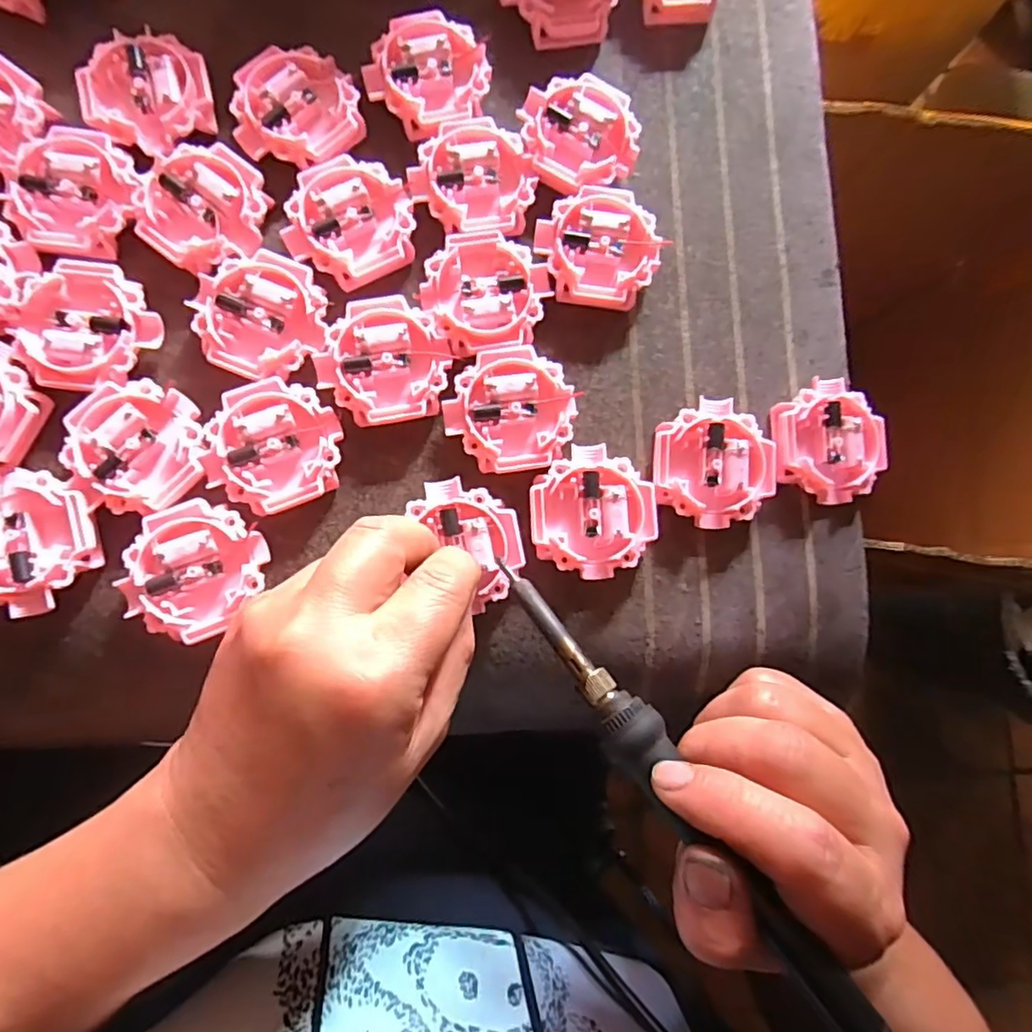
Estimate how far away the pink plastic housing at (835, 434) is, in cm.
26.9
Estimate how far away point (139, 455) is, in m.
0.234
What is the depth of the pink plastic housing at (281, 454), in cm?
24.6
